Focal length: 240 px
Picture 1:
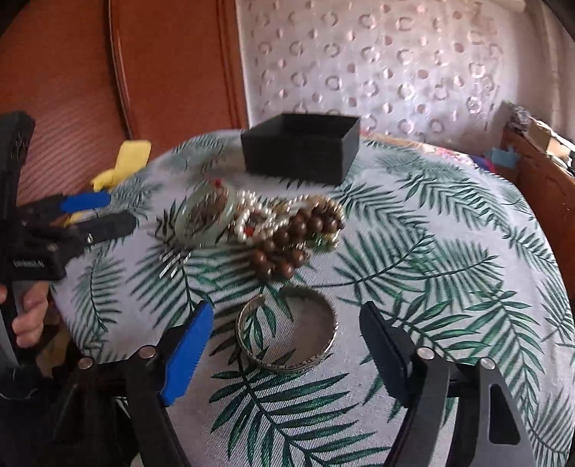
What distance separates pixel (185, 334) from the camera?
around 0.082 meters
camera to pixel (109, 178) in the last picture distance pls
around 0.520 meters
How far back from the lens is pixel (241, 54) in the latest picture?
around 1.825 meters
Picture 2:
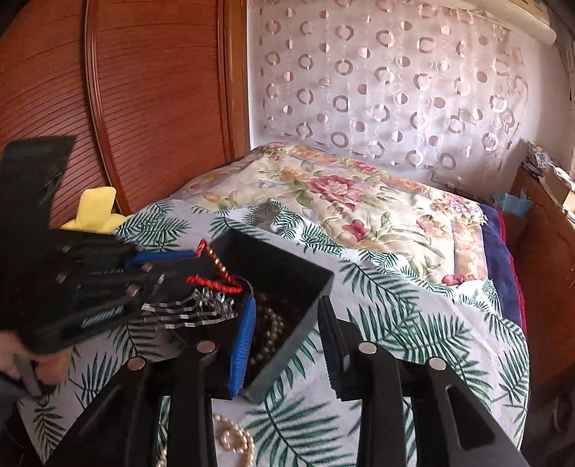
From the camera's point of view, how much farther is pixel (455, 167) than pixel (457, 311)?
around 1.267 meters
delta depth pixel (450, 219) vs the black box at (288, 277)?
around 0.649 meters
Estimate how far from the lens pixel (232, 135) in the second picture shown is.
around 1.267 meters
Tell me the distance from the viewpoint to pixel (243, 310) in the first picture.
around 0.139 meters
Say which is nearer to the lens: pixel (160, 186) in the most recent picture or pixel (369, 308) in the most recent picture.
pixel (369, 308) in the most recent picture
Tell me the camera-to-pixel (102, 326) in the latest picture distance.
around 0.080 meters
